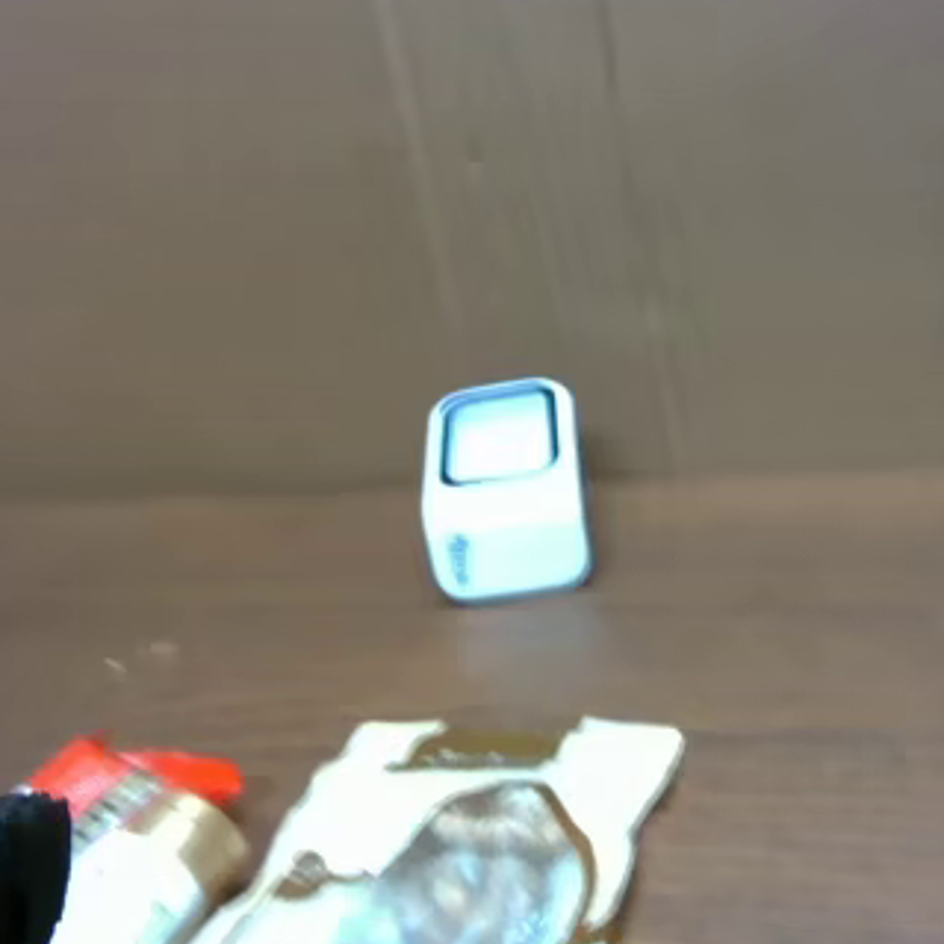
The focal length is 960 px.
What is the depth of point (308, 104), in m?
0.646
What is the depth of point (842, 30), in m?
0.523
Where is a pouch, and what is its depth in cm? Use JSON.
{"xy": [467, 856], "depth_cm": 34.1}
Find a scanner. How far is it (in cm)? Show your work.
Pixel: (505, 491)
Endpoints: (422, 499), (583, 480)
Size in the image = √((583 - 422)² + (499 - 480)²) = 162 px
True size ≈ 9.3 cm
Depth = focal length · true size / size in the image = 960 · 9.3 / 162 = 55.1 cm
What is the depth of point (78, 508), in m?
0.848
